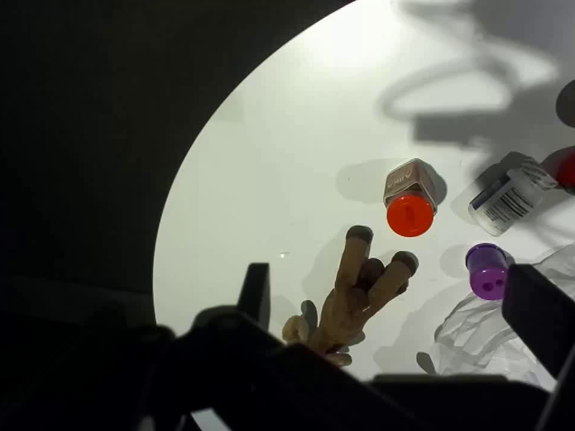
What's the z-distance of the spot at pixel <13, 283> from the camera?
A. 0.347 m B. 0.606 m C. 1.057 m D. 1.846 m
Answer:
D.
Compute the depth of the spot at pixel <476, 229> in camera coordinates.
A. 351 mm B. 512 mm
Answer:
B.
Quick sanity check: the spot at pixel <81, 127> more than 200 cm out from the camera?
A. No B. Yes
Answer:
A.
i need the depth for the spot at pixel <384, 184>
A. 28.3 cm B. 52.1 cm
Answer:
B.
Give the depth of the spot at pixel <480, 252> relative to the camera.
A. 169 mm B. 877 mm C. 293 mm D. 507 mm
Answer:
D.
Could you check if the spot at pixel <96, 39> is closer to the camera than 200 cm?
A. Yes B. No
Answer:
A.
